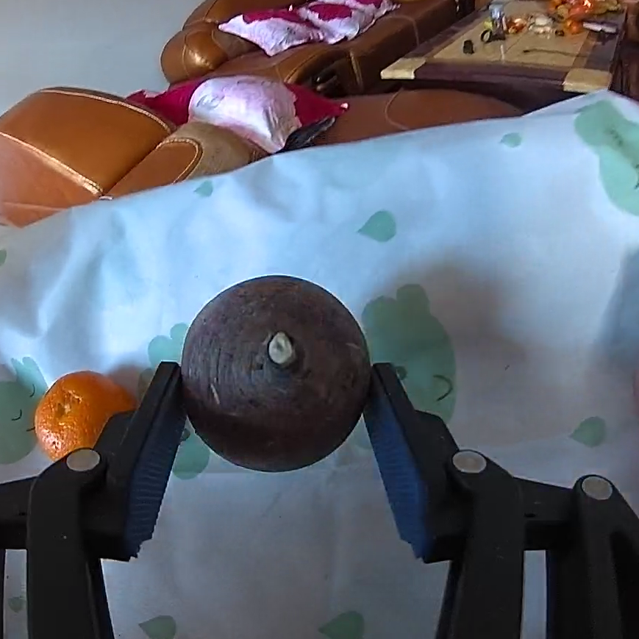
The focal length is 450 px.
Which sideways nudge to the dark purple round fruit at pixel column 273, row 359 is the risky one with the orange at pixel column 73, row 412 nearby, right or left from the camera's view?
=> left
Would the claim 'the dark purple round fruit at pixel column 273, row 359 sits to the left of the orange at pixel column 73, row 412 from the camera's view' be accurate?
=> no
